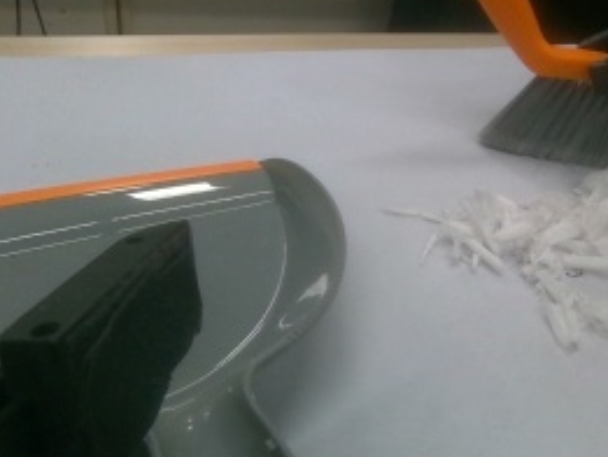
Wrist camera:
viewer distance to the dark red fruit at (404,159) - not visible
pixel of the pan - (52,245)
